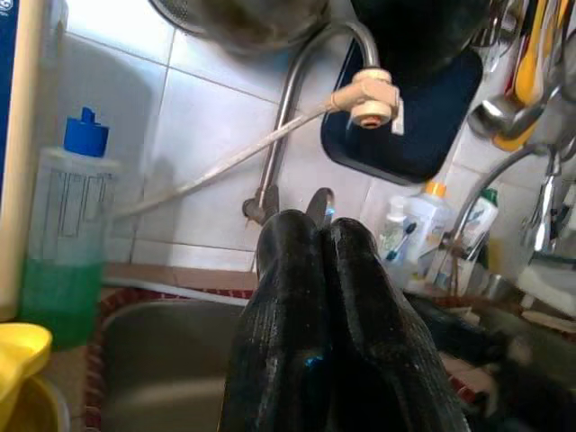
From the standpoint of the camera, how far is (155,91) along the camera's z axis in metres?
0.458

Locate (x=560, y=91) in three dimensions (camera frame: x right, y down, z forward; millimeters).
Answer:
(548, -255, 724)

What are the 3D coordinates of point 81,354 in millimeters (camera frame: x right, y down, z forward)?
(-185, 122, 318)

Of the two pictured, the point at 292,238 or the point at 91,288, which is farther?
the point at 91,288

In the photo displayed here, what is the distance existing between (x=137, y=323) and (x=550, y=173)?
2.279ft

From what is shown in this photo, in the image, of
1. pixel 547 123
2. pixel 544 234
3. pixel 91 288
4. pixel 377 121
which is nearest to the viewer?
pixel 91 288

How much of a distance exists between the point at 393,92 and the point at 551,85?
0.534m

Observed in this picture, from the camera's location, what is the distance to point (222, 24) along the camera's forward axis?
1.261 feet

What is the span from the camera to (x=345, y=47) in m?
0.544

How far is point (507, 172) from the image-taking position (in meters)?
0.803

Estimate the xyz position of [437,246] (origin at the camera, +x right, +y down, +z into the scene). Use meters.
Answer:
(0.286, 0.057, 0.694)

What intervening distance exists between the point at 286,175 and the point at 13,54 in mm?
383

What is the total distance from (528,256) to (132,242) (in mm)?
926

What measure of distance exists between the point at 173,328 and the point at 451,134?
1.816ft

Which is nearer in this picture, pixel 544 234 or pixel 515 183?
pixel 544 234

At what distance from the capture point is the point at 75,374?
295 mm

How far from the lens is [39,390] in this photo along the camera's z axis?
23.8cm

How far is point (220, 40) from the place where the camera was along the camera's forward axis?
416 mm

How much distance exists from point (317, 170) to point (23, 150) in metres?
0.417

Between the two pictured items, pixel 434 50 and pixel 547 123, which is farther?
pixel 547 123

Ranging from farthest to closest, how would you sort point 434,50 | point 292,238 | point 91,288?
point 434,50 > point 91,288 > point 292,238

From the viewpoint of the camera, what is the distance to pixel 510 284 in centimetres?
86.3

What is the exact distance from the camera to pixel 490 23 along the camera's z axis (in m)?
0.608
